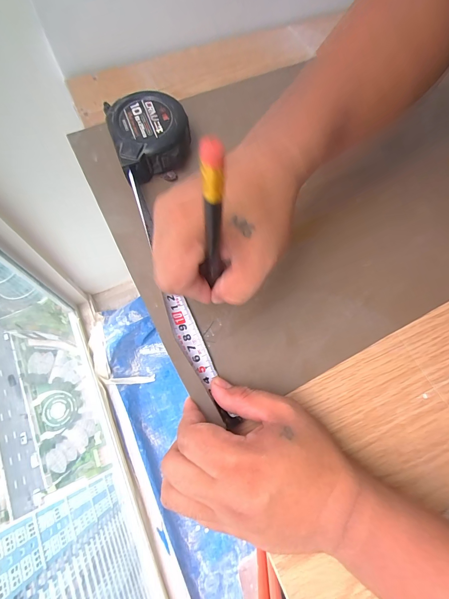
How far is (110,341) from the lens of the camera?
0.83 meters

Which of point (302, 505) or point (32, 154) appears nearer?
point (302, 505)

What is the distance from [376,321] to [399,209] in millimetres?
134

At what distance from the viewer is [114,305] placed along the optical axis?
948 mm

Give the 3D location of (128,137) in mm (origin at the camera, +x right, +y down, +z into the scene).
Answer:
(-95, -160, 298)

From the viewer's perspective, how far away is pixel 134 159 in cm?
29.5

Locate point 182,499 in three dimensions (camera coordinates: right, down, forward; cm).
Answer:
(-2.7, 12.7, 19.0)

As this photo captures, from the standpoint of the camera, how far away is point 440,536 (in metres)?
0.16

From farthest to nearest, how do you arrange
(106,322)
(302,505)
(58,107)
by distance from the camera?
(106,322) → (58,107) → (302,505)

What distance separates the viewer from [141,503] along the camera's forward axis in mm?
715

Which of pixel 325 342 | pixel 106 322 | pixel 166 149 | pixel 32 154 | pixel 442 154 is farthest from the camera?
pixel 106 322

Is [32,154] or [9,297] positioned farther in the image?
[9,297]

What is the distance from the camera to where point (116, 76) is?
0.39 m

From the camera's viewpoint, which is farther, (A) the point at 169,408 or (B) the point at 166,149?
(A) the point at 169,408

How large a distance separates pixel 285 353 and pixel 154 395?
669mm

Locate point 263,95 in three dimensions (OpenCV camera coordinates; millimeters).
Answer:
(51, -266, 391)

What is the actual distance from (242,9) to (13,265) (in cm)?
57.8

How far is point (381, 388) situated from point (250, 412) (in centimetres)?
12.3

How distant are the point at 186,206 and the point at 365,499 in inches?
7.78

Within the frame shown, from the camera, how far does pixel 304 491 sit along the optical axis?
17.3 centimetres

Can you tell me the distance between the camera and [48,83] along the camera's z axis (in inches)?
16.67

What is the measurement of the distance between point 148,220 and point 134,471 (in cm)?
68.4

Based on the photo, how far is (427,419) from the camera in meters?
0.25
